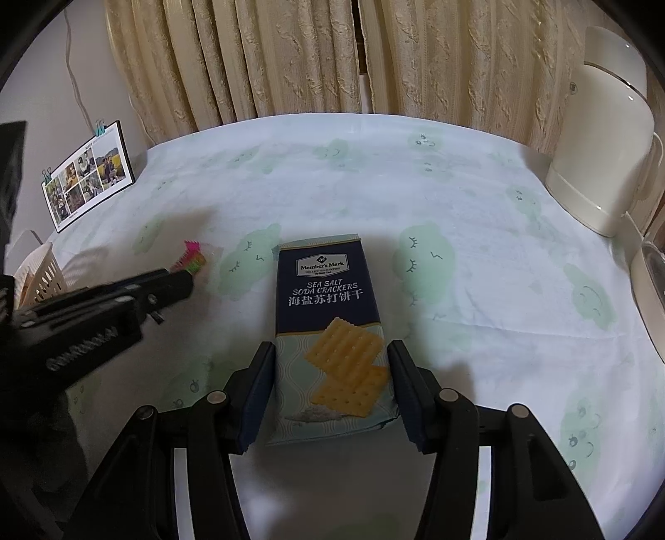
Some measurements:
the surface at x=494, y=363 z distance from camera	11 centimeters
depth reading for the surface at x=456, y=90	52 centimeters
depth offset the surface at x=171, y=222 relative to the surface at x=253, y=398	15 centimeters
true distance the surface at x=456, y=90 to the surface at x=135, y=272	85 centimeters
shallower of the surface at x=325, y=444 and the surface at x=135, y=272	The surface at x=325, y=444
